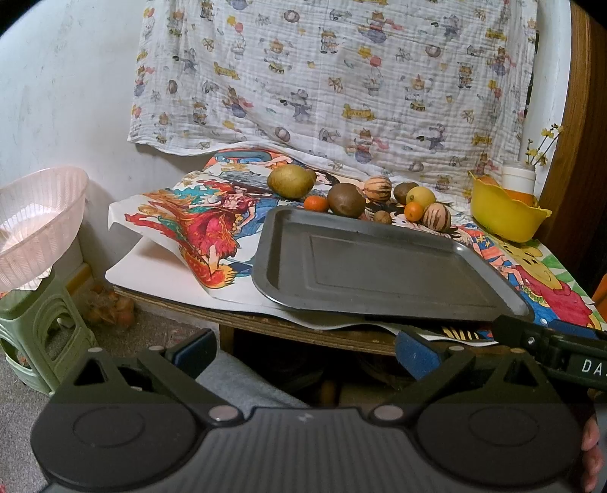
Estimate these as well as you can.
How far is the surface at [124, 242] beyond the surface at [198, 71] as seen from the camera in inches? 11.0 inches
Tell me how far it is between the surface at [419, 212] and the surface at [411, 265]. (in inches) 6.5 inches
Nearer to camera: the surface at [236, 284], or the surface at [411, 265]? the surface at [236, 284]
